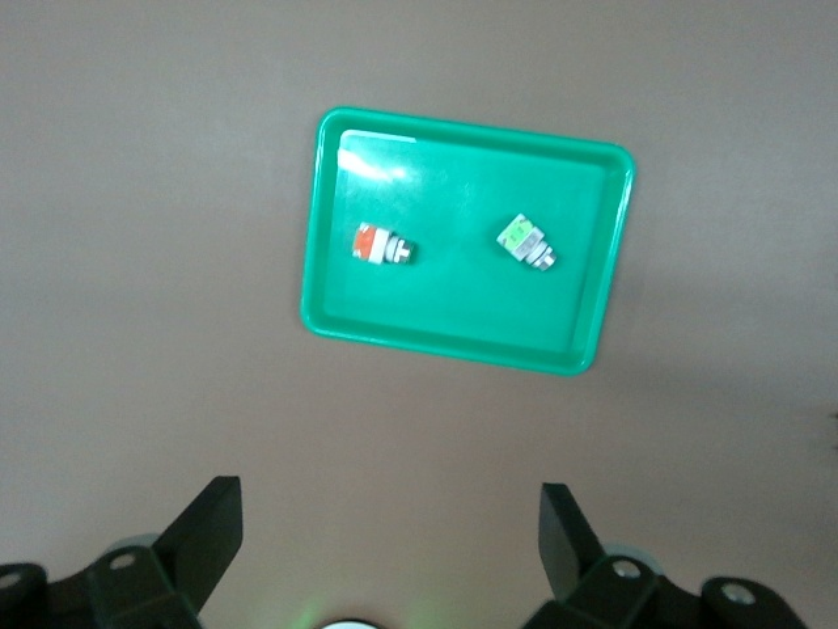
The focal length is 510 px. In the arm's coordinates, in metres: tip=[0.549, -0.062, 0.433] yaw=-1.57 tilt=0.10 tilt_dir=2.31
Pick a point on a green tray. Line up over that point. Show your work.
Green tray: pixel (458, 329)
Where the gripper would land: (442, 314)
Gap right in the image ≈ 0.019 m
Gap up in the image ≈ -0.018 m
Image right, in the arm's axes = (cos(yaw), sin(yaw)) = (cos(-1.57), sin(-1.57)) = (0.001, -1.000)
Image up, in the arm's axes = (-sin(yaw), cos(yaw)) = (1.000, 0.001)
Move = gap right × image right + gap up × image up = 0.019 × (0.001, -1.000) + (-0.018) × (1.000, 0.001) = (-0.018, -0.019) m
Target = tip + move = (0.549, -0.062) + (-0.018, -0.019) = (0.531, -0.081) m
Distance to move = √((-0.018)² + (-0.019)²) = 0.026 m
Lined up before the move (within 0.02 m)? 0.026 ≥ 0.02, so no
